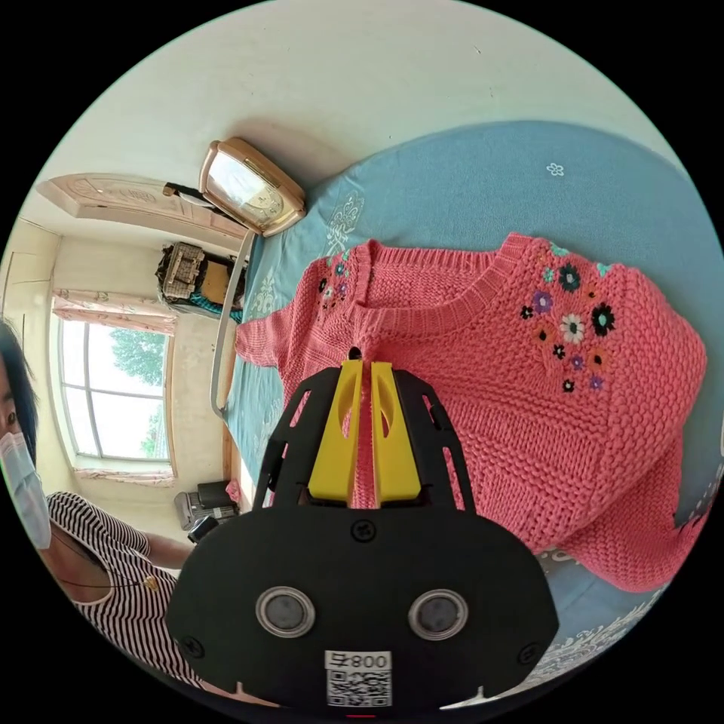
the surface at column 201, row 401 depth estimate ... 2.1 m.
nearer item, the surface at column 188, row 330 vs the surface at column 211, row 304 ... The surface at column 211, row 304.
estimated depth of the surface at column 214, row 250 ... 1.2 m.
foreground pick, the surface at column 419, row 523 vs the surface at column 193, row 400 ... The surface at column 419, row 523.
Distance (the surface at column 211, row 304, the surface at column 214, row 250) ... 0.4 m.
